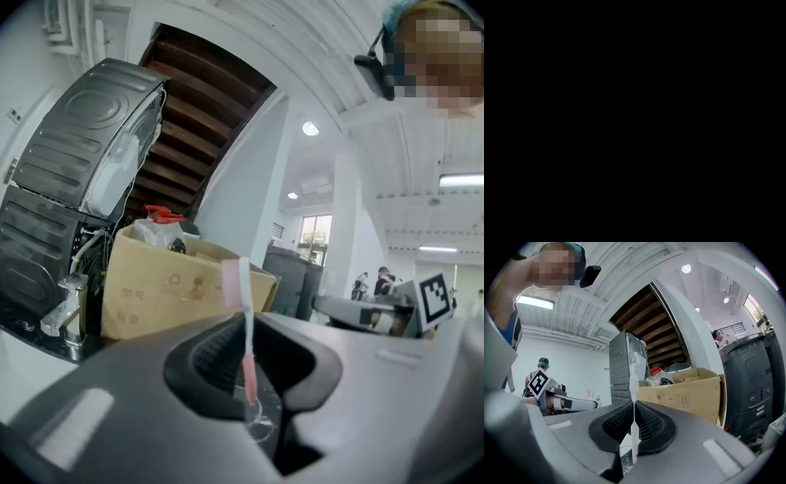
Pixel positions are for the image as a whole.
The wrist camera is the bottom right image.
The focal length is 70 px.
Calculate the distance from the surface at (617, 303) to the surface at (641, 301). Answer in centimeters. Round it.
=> 50 cm
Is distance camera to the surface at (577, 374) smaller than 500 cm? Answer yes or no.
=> yes
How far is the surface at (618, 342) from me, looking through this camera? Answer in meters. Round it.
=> 1.15 m
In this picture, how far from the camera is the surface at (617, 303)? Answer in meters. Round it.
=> 1.17 m
